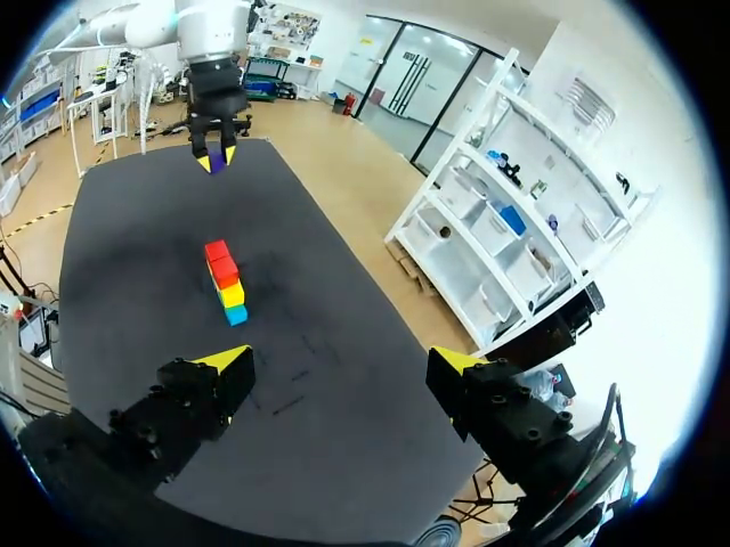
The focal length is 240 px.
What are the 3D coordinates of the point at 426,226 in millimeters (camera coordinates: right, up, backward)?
(526, 264, -1568)

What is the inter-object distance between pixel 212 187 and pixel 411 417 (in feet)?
2.265

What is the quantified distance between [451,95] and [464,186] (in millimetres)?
2274

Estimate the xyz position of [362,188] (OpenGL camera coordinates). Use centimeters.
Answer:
(13.5, 75.9, -230.7)

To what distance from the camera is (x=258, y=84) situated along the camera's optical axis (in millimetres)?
2985

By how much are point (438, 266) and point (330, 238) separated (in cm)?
133.5

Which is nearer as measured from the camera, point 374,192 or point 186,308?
point 186,308

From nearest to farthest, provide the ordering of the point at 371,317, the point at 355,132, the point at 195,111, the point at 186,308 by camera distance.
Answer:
1. the point at 195,111
2. the point at 186,308
3. the point at 371,317
4. the point at 355,132

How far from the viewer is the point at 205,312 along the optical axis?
0.349 m

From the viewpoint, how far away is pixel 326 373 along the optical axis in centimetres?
37.6

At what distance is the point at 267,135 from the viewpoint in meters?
2.345

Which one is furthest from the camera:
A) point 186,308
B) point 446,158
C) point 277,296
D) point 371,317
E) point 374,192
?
point 374,192

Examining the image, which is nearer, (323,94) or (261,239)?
(261,239)

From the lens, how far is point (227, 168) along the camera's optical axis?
1.948 feet

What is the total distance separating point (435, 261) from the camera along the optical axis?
1.720m

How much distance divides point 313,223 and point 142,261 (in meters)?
0.407

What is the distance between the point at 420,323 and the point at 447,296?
0.270 m

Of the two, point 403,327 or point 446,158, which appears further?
point 446,158

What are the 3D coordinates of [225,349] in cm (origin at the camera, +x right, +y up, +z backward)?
(-19.5, -13.4, -33.0)

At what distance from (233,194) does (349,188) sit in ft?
5.894

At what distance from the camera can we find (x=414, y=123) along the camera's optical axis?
3.138 metres

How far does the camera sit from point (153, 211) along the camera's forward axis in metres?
0.407

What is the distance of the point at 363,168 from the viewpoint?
2619mm
